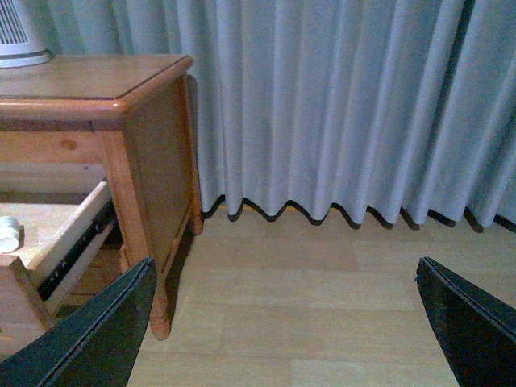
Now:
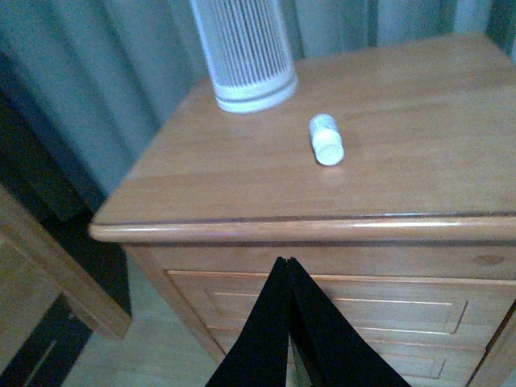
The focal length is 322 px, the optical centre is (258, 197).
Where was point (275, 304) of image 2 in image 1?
on the gripper
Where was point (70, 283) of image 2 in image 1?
out of view
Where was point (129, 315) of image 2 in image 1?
hidden
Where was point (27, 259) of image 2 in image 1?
out of view
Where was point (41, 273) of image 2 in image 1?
out of view
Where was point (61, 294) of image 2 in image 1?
out of view
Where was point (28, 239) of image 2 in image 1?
out of view
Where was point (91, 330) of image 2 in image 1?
out of view
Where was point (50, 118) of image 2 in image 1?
out of view
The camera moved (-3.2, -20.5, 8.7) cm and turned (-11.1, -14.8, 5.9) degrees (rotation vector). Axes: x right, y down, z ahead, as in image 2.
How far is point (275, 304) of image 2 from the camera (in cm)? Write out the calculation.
Match in image 1: it moves with the camera, so can't triangulate
Estimated depth ≈ 7.6 cm
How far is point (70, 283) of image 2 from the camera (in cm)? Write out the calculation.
Match in image 1: out of view, so can't triangulate
Estimated depth ≈ 66.1 cm
